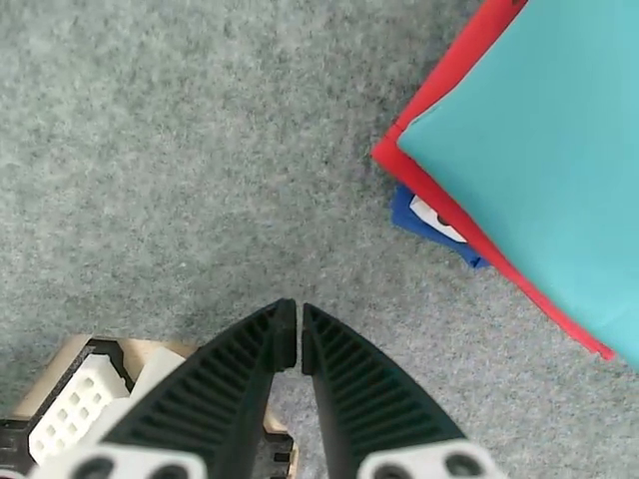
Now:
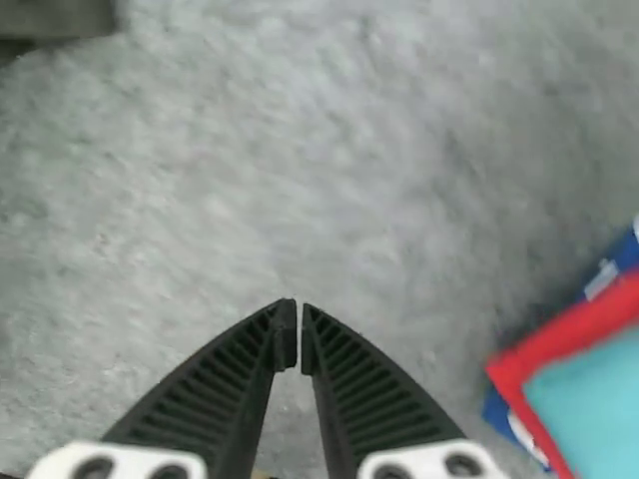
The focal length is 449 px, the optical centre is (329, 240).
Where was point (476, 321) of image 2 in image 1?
[362, 124]
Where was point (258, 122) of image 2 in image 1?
out of view
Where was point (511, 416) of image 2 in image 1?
[412, 204]
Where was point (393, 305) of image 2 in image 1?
[268, 124]
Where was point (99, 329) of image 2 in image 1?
out of view
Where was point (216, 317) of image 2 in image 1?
[77, 178]
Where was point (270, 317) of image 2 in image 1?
on the gripper
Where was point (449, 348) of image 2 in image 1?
[342, 161]
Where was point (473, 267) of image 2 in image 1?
[341, 60]
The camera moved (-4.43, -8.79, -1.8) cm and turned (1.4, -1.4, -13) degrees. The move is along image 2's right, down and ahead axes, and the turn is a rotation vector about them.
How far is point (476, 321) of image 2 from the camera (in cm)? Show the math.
Match in image 1: (362, 124)
Lens distortion: small
Corrected for the turn = (362, 124) rotated by (-1.4, 1.4, 13) degrees = (397, 147)
Shift in y = 147 - 321 = -174 px
Pixels from centre = 147 - 240 = -93 px
Depth = (focal length * move down - pixels from centre * move ahead) / shift = (449 * (-8.79) - (-93) * (-1.8)) / (-174) = (-3946.71 - 167.4) / (-174) = -4114.11 / (-174) = 23.6 cm
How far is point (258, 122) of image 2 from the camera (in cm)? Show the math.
Match in image 1: out of view, so can't triangulate
Estimated depth ≈ 20.6 cm
